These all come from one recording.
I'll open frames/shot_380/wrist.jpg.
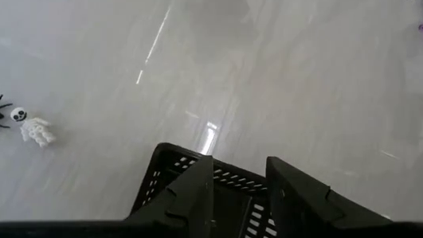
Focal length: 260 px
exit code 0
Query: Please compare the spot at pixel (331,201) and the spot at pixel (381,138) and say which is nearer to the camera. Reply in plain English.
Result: Of the spot at pixel (331,201) and the spot at pixel (381,138), the shallower in depth is the spot at pixel (331,201).
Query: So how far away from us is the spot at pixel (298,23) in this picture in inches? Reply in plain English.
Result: From the viewpoint of this photo, the spot at pixel (298,23) is 11.0 inches away.
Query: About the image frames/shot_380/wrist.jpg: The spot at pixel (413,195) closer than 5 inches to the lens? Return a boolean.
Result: False
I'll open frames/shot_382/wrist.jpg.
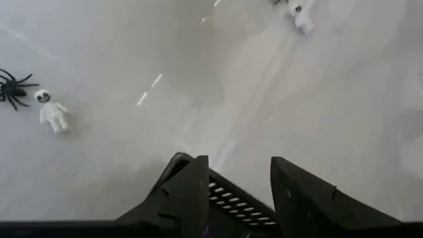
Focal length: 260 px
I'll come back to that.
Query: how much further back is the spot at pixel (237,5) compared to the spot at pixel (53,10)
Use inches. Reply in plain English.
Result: Seen from the camera, the spot at pixel (237,5) lies further off than the spot at pixel (53,10) by about 2.3 inches.
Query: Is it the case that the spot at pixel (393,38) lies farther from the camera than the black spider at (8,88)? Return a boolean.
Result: True
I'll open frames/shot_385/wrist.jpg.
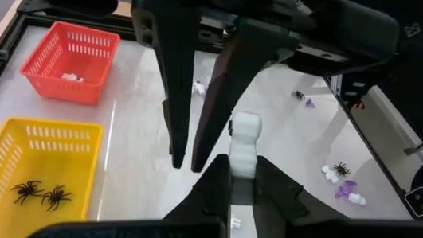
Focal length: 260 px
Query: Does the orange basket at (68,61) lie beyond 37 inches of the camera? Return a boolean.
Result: False
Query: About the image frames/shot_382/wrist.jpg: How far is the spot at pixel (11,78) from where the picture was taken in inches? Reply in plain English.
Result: The spot at pixel (11,78) has a depth from the camera of 7.8 inches.
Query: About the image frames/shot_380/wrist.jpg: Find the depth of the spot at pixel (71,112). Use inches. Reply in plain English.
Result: The spot at pixel (71,112) is at a depth of 8.4 inches.
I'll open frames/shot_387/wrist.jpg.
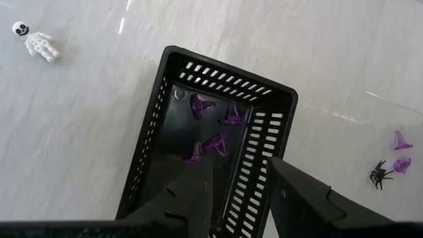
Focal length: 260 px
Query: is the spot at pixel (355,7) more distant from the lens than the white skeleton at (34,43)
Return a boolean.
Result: True
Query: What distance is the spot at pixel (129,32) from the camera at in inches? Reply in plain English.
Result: The camera is separated from the spot at pixel (129,32) by 8.8 inches.
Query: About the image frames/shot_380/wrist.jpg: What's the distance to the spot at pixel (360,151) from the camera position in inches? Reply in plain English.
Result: The spot at pixel (360,151) sits 10.8 inches from the camera.
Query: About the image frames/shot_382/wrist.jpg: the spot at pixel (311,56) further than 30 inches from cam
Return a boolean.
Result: False
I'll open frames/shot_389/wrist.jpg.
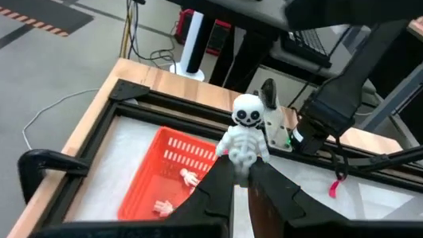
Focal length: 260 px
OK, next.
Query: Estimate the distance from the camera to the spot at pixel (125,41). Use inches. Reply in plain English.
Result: Seen from the camera, the spot at pixel (125,41) lies at a depth of 33.4 inches.
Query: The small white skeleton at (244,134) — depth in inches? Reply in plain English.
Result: Judging by eye, the small white skeleton at (244,134) is 4.0 inches from the camera.
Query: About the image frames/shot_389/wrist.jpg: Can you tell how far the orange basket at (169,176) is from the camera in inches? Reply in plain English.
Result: Measured from the camera, the orange basket at (169,176) is 14.8 inches away.
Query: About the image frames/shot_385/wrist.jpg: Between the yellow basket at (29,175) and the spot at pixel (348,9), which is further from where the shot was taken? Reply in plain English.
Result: Between the yellow basket at (29,175) and the spot at pixel (348,9), the one that lies farther from the camera is the yellow basket at (29,175).
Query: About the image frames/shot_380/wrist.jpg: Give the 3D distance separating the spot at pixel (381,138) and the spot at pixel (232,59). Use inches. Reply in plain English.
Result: The spot at pixel (381,138) and the spot at pixel (232,59) sit about 7.5 inches from each other.
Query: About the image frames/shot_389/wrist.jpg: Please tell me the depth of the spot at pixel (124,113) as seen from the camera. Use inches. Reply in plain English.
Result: The spot at pixel (124,113) appears at a camera distance of 17.2 inches.
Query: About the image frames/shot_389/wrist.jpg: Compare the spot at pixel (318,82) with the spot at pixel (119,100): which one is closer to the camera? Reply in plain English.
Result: Of the spot at pixel (318,82) and the spot at pixel (119,100), the camera is closer to the spot at pixel (119,100).
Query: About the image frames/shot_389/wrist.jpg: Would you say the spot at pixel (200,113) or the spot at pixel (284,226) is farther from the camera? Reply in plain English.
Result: For the spot at pixel (200,113) versus the spot at pixel (284,226), the deeper object is the spot at pixel (200,113).
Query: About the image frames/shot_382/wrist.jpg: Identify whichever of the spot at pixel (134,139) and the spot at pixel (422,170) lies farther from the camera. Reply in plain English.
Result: Of the spot at pixel (134,139) and the spot at pixel (422,170), the one farther from the camera is the spot at pixel (422,170).
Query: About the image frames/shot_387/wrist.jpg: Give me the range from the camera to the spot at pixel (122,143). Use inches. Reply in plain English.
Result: The spot at pixel (122,143) is at a depth of 8.8 inches.
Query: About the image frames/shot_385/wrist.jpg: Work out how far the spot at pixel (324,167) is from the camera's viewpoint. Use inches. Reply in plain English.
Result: The spot at pixel (324,167) is at a depth of 19.1 inches.
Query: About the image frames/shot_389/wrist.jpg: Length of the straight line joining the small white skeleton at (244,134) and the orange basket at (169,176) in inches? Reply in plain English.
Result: The small white skeleton at (244,134) and the orange basket at (169,176) are 11.6 inches apart.
